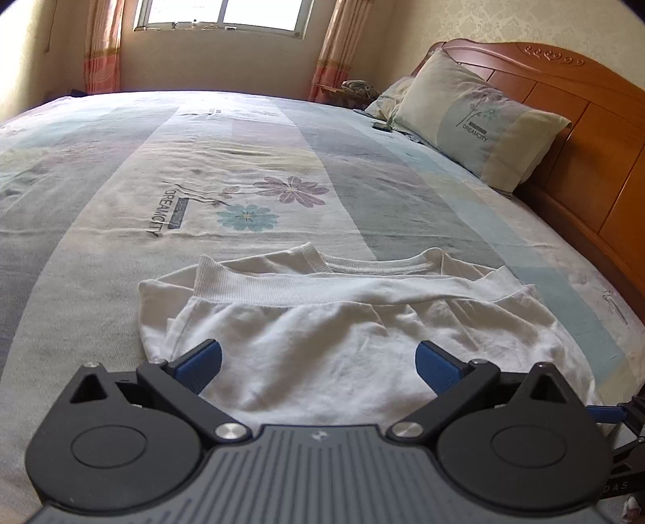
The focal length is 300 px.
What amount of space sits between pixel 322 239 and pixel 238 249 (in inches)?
3.84

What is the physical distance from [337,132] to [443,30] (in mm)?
1445

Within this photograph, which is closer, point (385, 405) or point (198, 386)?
point (198, 386)

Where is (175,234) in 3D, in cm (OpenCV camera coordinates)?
(-14.8, -3.9, 28.3)

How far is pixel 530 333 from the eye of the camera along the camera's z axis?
0.873 feet

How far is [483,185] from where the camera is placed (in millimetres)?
772

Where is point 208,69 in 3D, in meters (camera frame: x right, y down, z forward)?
(-0.867, -1.593, 1.848)

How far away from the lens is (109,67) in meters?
1.44

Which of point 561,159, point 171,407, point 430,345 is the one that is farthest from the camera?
point 561,159

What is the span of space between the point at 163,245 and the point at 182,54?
7.839 feet

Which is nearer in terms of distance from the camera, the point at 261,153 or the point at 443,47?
the point at 261,153

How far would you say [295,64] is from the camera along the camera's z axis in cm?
200.2

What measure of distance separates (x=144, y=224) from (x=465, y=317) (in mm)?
339

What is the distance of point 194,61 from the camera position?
5.814 ft

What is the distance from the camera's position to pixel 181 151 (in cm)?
45.5

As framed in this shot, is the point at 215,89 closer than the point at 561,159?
No

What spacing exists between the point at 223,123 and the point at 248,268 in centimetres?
54.5

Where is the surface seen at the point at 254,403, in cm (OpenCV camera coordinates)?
(-3.7, 7.5, 15.7)

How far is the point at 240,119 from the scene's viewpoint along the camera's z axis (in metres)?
0.71

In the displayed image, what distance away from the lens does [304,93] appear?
2.17 metres

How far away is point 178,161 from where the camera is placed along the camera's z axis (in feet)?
1.39

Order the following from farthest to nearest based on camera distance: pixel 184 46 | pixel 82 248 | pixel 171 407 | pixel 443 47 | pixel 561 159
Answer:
pixel 184 46 → pixel 443 47 → pixel 561 159 → pixel 82 248 → pixel 171 407

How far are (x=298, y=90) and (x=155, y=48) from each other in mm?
1268
